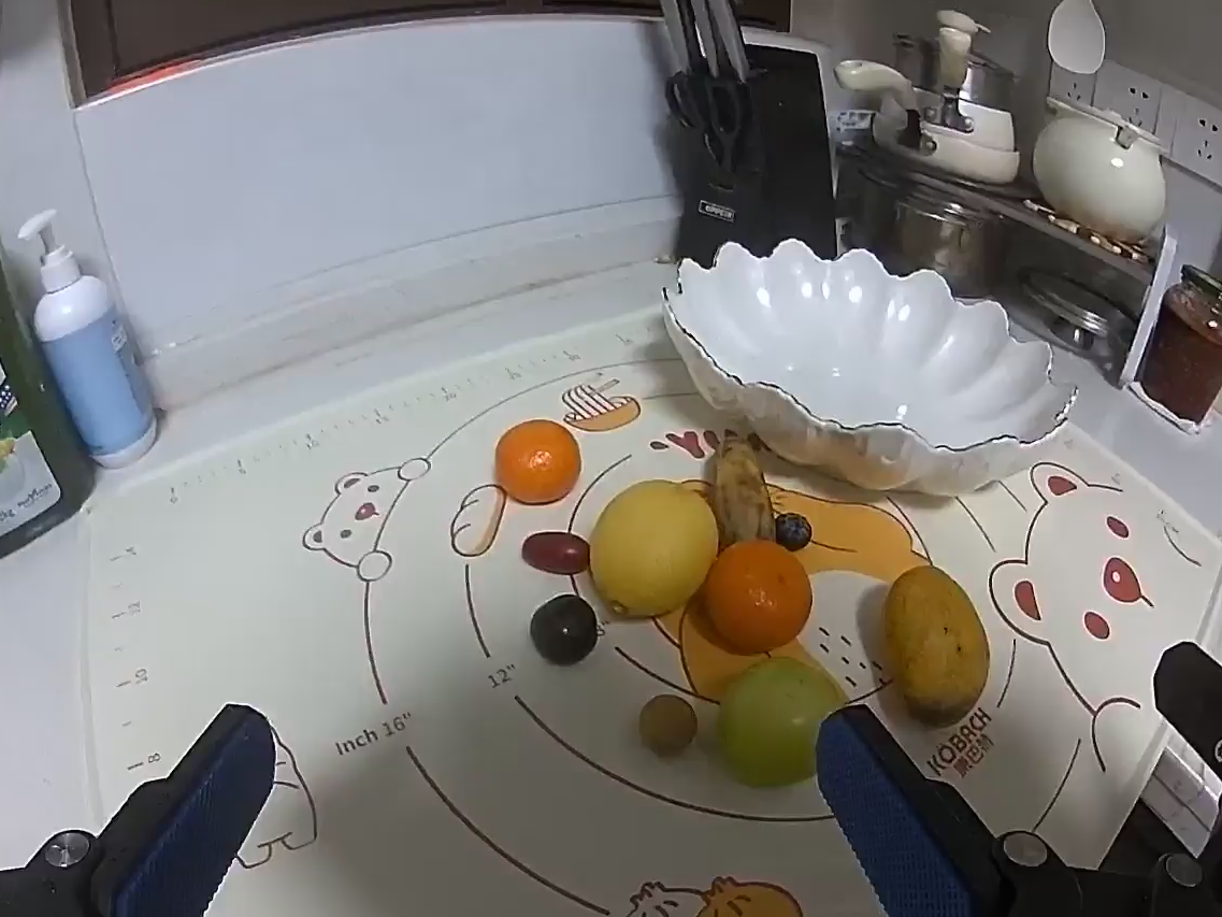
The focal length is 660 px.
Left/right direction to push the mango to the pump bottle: left.
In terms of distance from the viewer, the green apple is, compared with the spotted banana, closer.
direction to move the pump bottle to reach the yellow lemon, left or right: right
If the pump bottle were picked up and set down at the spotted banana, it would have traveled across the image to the right.
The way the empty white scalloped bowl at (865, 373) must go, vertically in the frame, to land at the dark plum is down.
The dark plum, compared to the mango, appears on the left side in the image.
